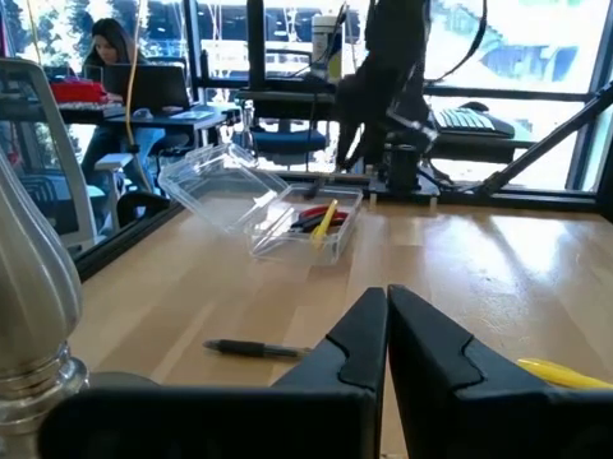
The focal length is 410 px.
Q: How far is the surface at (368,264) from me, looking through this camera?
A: 53.7 cm.
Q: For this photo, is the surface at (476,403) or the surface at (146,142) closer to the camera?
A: The surface at (476,403).
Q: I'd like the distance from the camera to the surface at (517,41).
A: 314.9 cm.
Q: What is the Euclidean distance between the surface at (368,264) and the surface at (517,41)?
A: 344.0 cm.
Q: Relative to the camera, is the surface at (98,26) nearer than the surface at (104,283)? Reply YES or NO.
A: NO.
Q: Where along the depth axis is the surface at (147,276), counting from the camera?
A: 51.0 cm.
